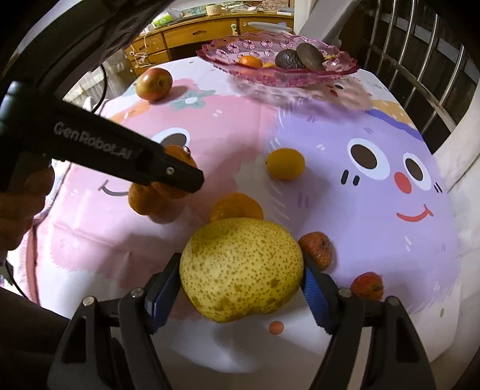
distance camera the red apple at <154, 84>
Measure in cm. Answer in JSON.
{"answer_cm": 23.7}
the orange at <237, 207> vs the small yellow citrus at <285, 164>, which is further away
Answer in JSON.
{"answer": "small yellow citrus"}
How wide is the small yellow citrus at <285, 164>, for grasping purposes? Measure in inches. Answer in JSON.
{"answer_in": 1.5}
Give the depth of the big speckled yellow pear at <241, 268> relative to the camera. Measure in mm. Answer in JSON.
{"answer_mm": 86}
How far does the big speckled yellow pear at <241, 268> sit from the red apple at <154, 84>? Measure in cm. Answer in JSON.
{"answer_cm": 31.8}
